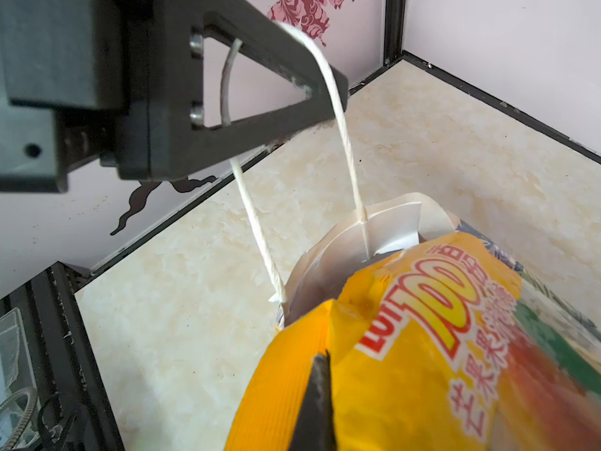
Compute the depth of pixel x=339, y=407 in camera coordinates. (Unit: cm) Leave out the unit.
7.5
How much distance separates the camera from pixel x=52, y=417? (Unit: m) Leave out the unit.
0.411
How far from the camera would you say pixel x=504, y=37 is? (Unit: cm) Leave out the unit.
47.3
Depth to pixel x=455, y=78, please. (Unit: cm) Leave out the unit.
58.0
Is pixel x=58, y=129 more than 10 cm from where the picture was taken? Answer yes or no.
No
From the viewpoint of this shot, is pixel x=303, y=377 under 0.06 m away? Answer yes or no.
No
